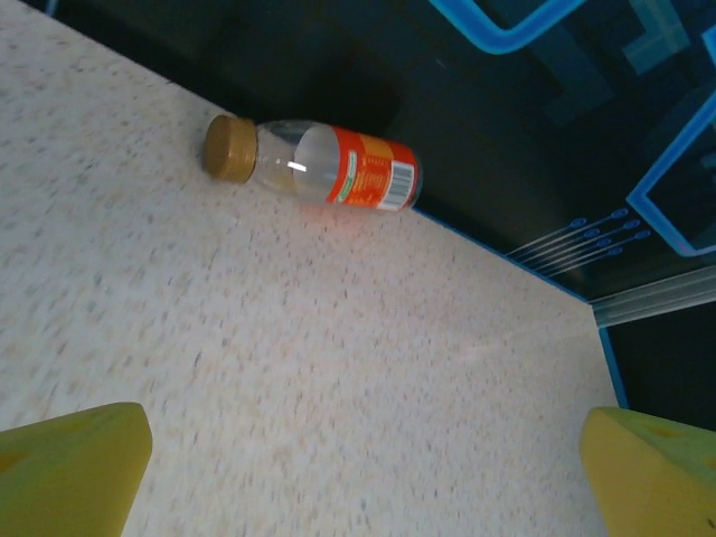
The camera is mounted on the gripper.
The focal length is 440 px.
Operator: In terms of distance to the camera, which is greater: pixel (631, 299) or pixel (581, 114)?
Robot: pixel (631, 299)
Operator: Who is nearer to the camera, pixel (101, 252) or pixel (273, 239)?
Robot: pixel (101, 252)
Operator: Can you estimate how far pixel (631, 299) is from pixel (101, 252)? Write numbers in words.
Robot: twenty-nine inches
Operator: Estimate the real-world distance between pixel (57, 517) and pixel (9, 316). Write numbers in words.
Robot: six inches
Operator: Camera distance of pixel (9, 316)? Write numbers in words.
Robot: seven inches
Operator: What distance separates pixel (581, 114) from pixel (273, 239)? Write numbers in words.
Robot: ten inches
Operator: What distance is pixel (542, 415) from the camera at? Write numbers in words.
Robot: eighteen inches
